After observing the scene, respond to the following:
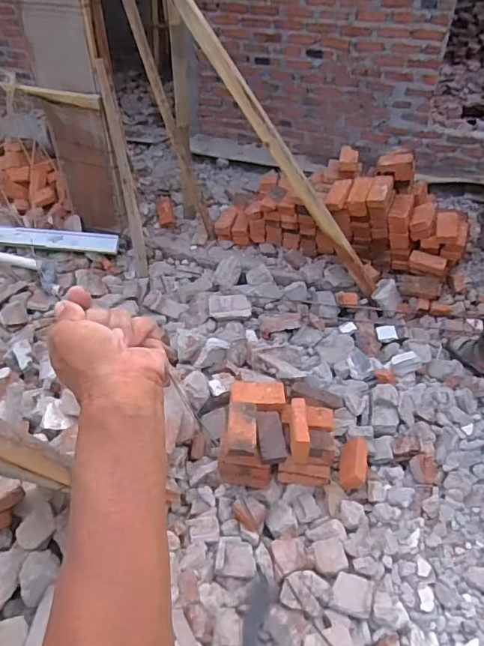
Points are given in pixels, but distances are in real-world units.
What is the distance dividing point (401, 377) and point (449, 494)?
42.3 cm

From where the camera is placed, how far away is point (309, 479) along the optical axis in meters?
1.501

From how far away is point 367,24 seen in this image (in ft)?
7.087

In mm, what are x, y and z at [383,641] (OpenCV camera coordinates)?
(333, 750, 1181)

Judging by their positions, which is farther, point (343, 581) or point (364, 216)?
point (364, 216)

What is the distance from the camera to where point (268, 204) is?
212.4cm

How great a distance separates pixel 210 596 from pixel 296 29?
7.523ft

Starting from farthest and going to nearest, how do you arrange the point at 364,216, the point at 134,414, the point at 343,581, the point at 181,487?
the point at 364,216, the point at 181,487, the point at 343,581, the point at 134,414

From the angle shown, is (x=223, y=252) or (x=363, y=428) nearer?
(x=363, y=428)

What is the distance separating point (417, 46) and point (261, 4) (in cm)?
71.4

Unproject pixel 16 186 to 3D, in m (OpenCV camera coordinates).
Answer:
(-1.129, -0.682, 2.510)

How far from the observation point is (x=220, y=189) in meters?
2.548

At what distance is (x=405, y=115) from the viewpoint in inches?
94.07

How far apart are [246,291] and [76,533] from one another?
1893 mm

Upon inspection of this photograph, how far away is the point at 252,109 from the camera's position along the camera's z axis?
170.4 centimetres

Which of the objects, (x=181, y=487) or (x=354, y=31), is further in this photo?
(x=354, y=31)

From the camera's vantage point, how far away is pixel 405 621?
4.066 ft

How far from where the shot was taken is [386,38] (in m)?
2.176

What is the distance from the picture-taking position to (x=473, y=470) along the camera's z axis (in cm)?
152.2

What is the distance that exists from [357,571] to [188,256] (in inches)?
60.23

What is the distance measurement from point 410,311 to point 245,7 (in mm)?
1556

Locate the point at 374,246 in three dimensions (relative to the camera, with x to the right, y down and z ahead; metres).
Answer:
(0.545, -0.316, 2.063)

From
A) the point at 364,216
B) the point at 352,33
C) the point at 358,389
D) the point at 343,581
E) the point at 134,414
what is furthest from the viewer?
the point at 352,33
